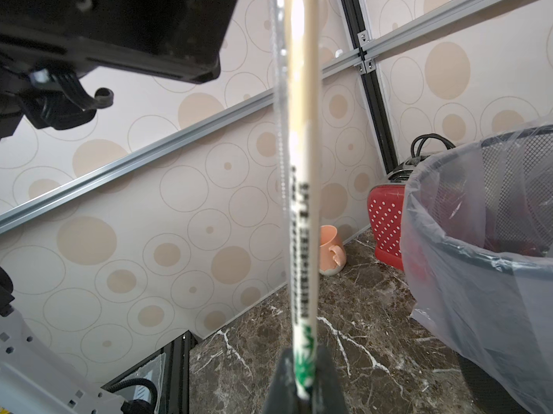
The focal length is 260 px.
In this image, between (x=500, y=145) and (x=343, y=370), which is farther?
(x=343, y=370)

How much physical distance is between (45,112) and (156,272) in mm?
573

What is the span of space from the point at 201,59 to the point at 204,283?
26.71 inches

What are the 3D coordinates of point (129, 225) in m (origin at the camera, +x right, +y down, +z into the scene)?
(-0.328, 0.041, 0.632)

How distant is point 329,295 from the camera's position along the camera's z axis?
592 mm

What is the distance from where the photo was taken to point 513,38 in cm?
37.7

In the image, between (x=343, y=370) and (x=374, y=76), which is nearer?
(x=343, y=370)

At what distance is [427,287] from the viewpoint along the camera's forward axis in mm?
267

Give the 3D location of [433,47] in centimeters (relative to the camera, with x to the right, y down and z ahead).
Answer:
(32.2, -30.4, 50.5)

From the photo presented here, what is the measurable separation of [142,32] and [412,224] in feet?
0.782

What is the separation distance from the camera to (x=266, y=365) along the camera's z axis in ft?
1.686

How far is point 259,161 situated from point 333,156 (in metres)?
0.218

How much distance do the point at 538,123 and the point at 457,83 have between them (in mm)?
269

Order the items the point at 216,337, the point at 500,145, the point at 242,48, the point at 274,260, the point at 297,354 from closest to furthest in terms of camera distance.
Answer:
the point at 297,354 → the point at 500,145 → the point at 242,48 → the point at 216,337 → the point at 274,260

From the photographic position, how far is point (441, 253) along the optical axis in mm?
201

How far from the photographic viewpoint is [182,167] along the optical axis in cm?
63.3

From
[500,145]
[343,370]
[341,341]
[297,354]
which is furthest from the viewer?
[341,341]

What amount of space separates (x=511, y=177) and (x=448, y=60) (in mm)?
306

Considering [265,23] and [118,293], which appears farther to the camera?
[118,293]

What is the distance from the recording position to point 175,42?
0.294 feet

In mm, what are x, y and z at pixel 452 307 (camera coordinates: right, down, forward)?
(172, 92, 234)

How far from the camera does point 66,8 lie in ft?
0.230

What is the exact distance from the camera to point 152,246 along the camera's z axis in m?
0.656
